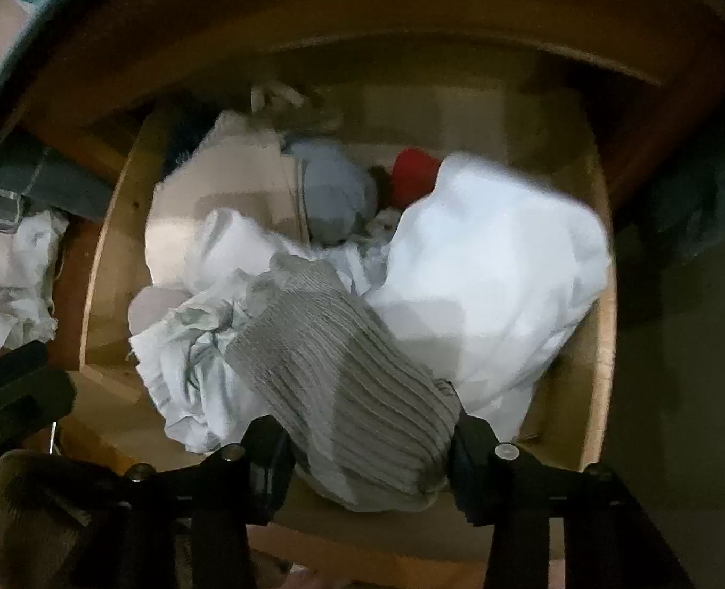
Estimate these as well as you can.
Along the viewing direction, how far away is the point at x=250, y=461 in centimeters?
7.2
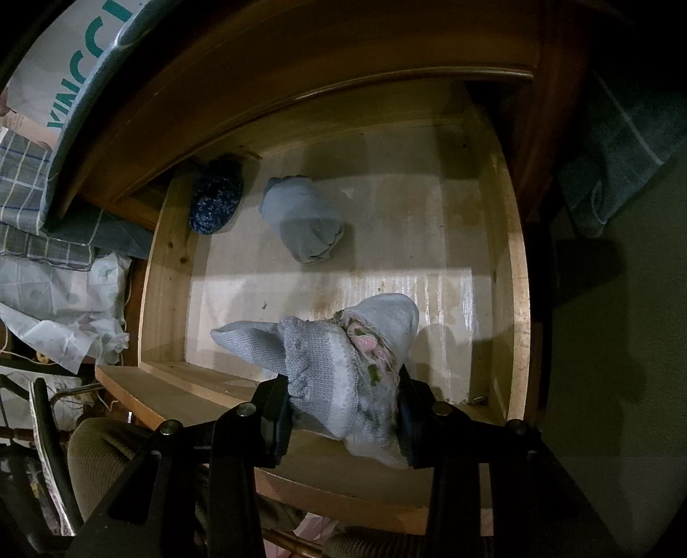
Along the viewing direction, how far away is the point at x=204, y=298 in centimeters?
29.6
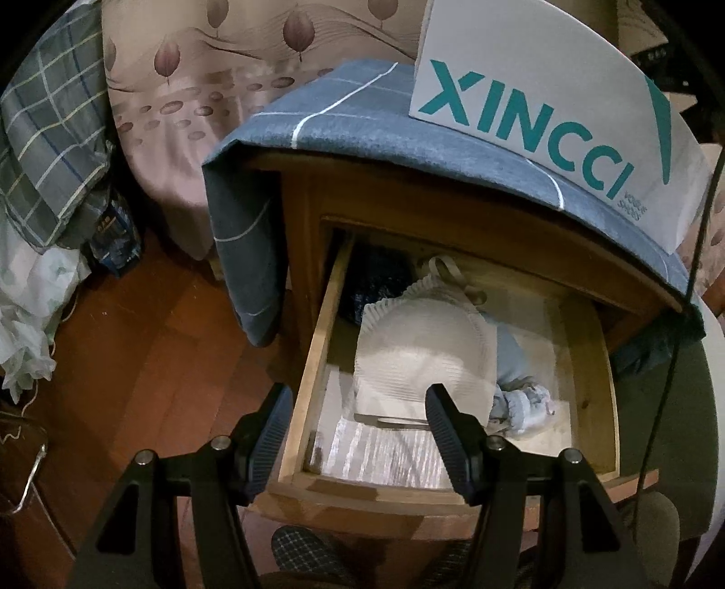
Along the viewing direction, how far away is the point at x=372, y=308 in centimeters?
27.3
